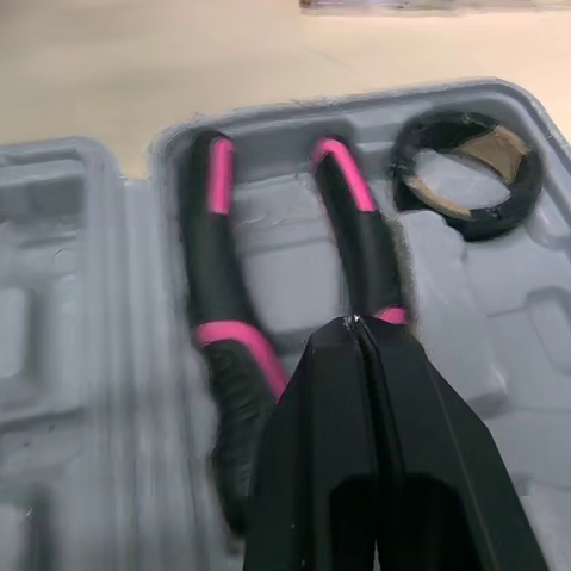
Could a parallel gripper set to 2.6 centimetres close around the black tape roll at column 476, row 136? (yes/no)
No

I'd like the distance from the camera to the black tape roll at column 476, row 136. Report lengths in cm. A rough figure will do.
Roughly 15 centimetres

